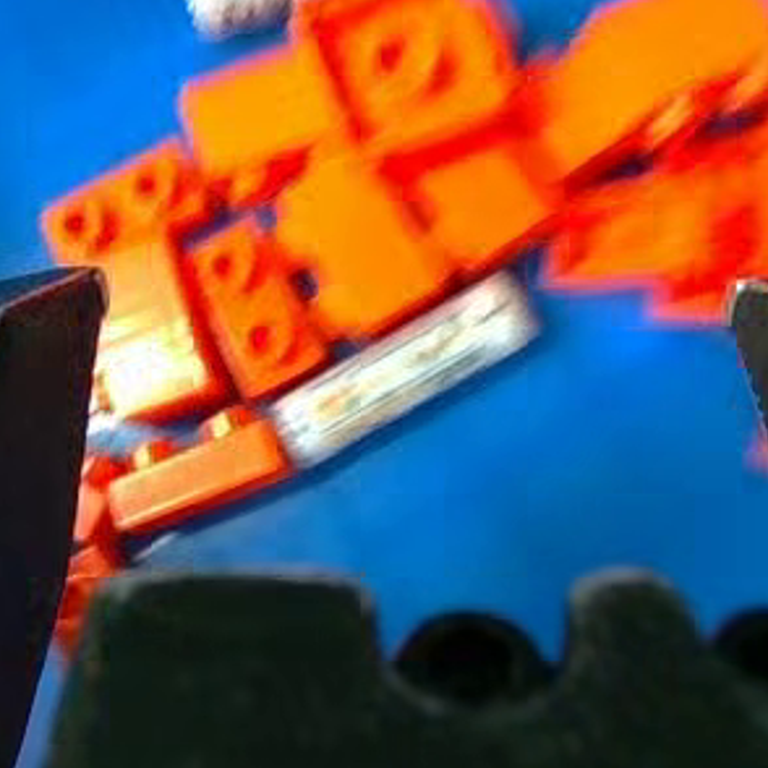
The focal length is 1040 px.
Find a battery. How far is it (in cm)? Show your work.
Pixel: (411, 367)
Endpoints: (283, 440), (528, 300)
Size in pixels = √((528 − 283)² + (440 − 300)²) = 282 px
Physical size ≈ 4.8 cm
Distance from the camera = focal length × physical size / size in pixels = 1040 × 4.8 / 282 = 17.7 cm
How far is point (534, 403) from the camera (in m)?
0.178
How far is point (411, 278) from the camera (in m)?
0.175
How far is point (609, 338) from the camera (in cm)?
17.8
